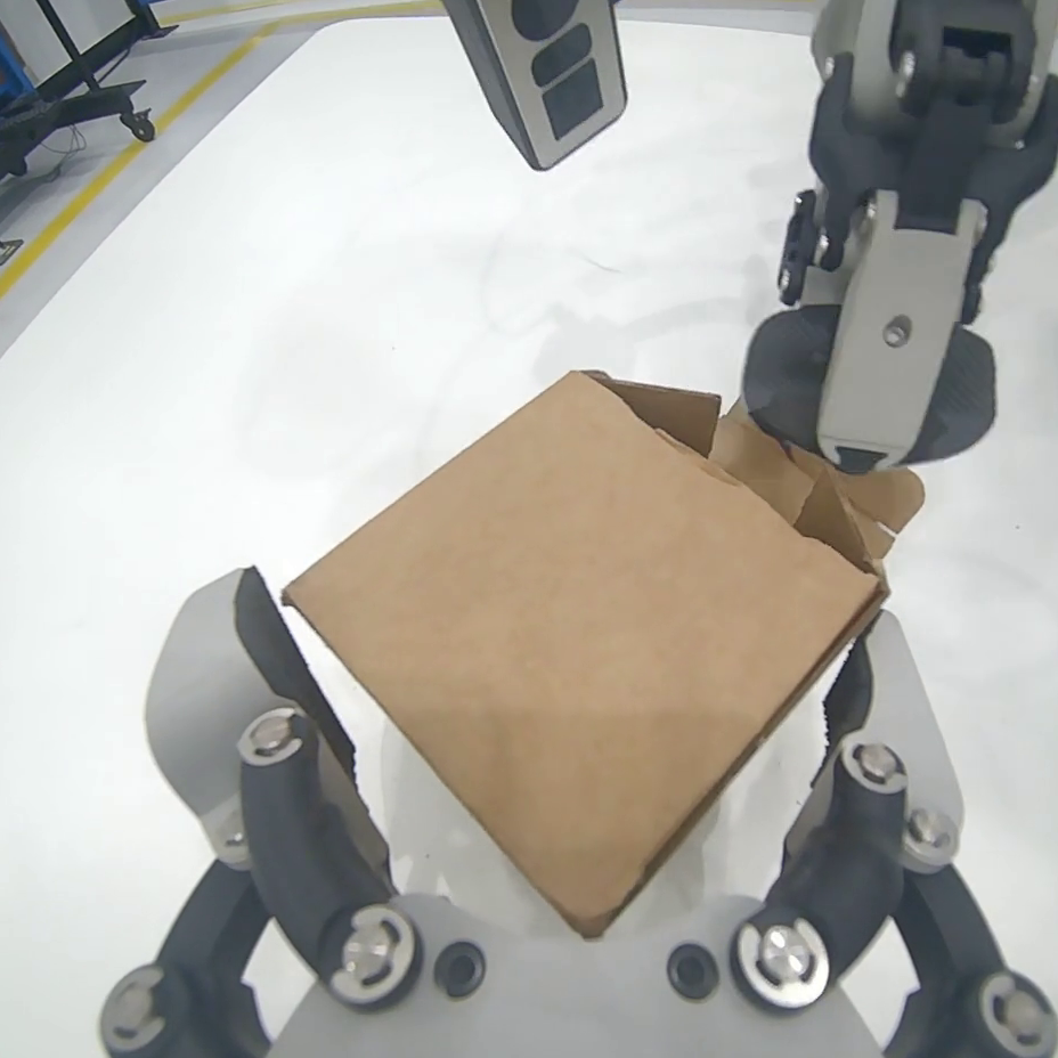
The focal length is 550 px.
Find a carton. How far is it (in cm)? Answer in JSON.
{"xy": [583, 625], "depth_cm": 9.7}
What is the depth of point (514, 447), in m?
0.12
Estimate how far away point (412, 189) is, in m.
0.31
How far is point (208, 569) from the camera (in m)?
0.20
